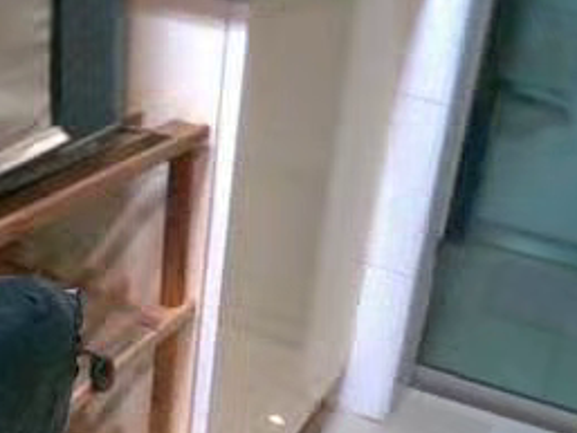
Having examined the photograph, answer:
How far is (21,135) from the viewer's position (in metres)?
0.581

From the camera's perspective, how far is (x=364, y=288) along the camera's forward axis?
135.8 cm

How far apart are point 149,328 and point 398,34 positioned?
54.9cm

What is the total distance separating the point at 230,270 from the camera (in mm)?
878

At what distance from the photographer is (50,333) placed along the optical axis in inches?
3.49

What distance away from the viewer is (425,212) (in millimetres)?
1283

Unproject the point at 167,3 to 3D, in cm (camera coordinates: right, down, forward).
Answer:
(-10.7, -18.9, 81.2)

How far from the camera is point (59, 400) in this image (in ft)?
0.312

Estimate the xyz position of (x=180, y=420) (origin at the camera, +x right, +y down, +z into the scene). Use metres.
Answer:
(-0.109, 0.208, 0.930)

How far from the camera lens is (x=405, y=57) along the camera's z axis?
48.26 inches

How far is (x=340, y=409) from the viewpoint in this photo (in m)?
1.456

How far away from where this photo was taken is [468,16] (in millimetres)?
1185

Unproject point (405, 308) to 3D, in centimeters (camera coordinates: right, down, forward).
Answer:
(17.4, 13.7, 134.5)
